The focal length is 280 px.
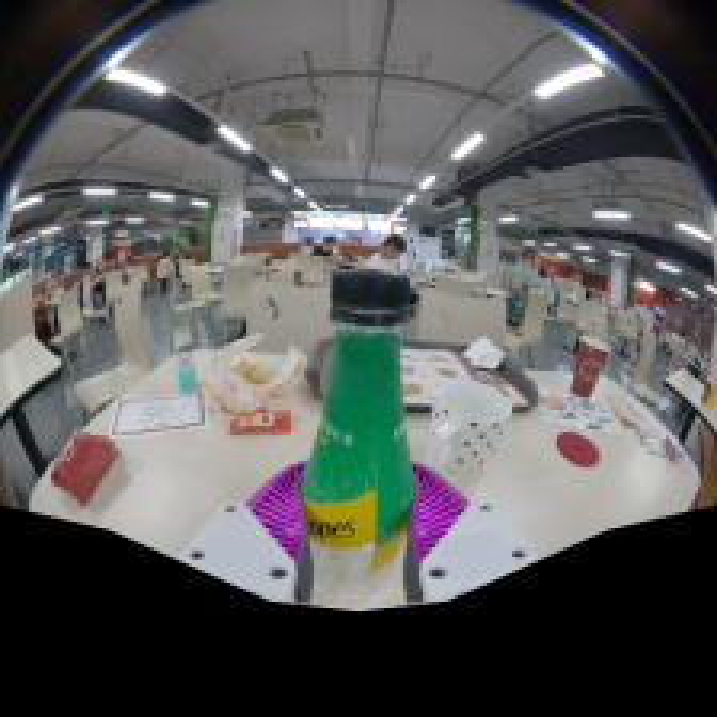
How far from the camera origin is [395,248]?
239.2cm

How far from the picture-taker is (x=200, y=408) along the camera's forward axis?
358mm

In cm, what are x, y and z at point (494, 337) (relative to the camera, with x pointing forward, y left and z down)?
(85.9, -44.9, -6.4)

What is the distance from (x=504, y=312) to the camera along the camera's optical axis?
0.866 m

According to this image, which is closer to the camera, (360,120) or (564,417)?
(564,417)

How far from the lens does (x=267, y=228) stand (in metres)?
6.756

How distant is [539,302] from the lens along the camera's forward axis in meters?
1.691

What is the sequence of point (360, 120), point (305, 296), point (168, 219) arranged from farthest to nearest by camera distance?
point (168, 219) → point (360, 120) → point (305, 296)

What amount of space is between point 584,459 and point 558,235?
839.7cm

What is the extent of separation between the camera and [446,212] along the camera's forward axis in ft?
21.532

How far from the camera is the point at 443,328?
0.814 meters

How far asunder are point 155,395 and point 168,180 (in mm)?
7754

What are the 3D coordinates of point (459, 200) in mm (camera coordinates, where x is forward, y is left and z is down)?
(6221, -2622, -4153)

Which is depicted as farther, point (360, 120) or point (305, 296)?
point (360, 120)

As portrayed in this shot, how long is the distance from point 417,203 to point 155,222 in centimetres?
740.6

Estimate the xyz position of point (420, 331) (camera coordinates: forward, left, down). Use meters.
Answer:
(0.802, -0.177, -0.075)

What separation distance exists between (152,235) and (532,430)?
28.845 feet

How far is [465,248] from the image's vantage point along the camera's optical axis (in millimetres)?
6197

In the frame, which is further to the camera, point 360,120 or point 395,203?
point 395,203

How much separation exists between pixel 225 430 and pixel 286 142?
4779mm

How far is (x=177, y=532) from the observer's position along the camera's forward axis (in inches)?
6.66

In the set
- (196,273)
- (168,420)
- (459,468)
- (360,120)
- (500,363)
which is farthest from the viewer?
(360,120)

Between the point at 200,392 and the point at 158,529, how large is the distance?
268mm
